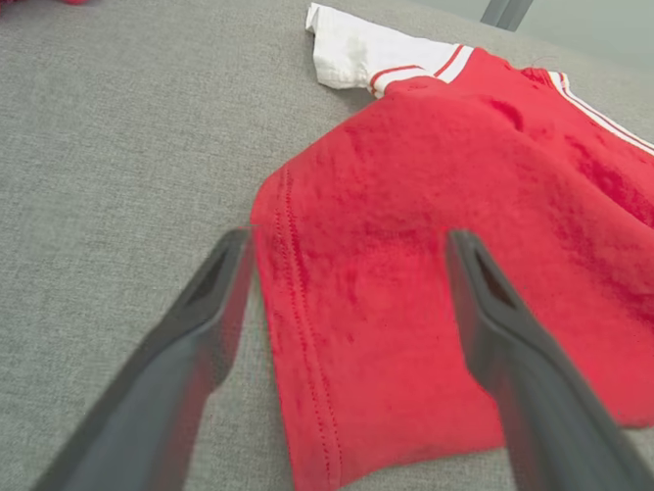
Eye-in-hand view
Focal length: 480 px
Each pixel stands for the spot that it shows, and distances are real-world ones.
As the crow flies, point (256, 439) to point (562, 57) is 44.7 centimetres.
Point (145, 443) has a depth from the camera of 6.5 centimetres.
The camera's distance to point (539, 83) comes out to 36.9 centimetres.
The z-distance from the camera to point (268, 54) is 31.3 centimetres.
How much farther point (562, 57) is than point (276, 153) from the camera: 18.9 centimetres.
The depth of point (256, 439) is 18.7 centimetres.
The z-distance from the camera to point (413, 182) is 21.2 centimetres.
